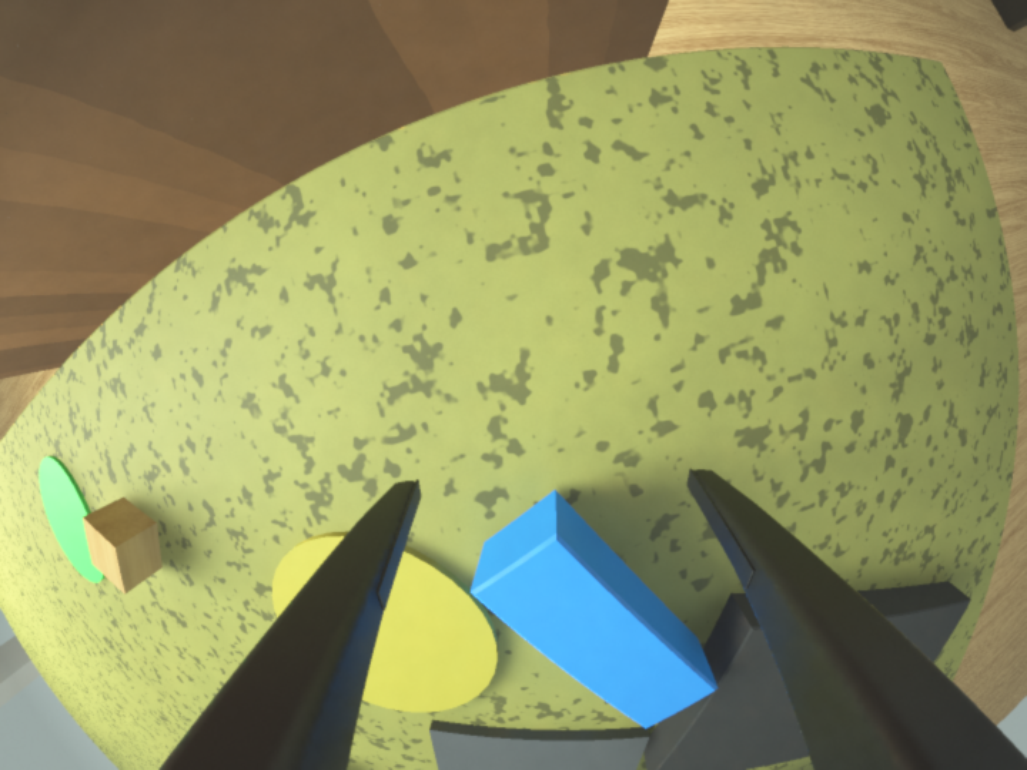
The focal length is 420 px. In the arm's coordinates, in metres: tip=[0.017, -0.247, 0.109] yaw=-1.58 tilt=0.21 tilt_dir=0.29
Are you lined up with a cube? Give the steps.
Cube: pixel (123, 543)
Where the gripper would land: (555, 447)
Error right in the picture ≈ -0.196 m
Error up in the picture ≈ -0.048 m
Picture right, in the arm's axes = (cos(yaw), sin(yaw)) = (cos(-1.58), sin(-1.58)) = (-0.009, -1.000)
Picture up, in the arm's axes = (-sin(yaw), cos(yaw)) = (1.000, -0.009)
Move = error right * picture right + error up * picture up = -0.196 * (-0.009, -1.000) + (-0.048) * (1.000, -0.009) = (-0.046, 0.196) m
Goal = tip + move = (0.017, -0.247) + (-0.046, 0.196) = (-0.029, -0.051) m
Distance to move = sqrt((-0.046)^2 + 0.196^2) = 0.201 m
Lined up (within 0.02 m)? 0.201 >= 0.02, so no
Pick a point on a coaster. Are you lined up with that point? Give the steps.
Coaster: pixel (417, 630)
Where the gripper would land: (555, 447)
Error right in the picture ≈ -0.052 m
Error up in the picture ≈ -0.074 m
Picture right, in the arm's axes = (cos(yaw), sin(yaw)) = (cos(-1.58), sin(-1.58)) = (-0.009, -1.000)
Picture up, in the arm's axes = (-sin(yaw), cos(yaw)) = (1.000, -0.009)
Move = error right * picture right + error up * picture up = -0.052 * (-0.009, -1.000) + (-0.074) * (1.000, -0.009) = (-0.074, 0.053) m
Goal = tip + move = (0.017, -0.247) + (-0.074, 0.053) = (-0.057, -0.194) m
Distance to move = sqrt((-0.074)^2 + 0.053^2) = 0.091 m
Lined up (within 0.02 m)? 0.091 >= 0.02, so no
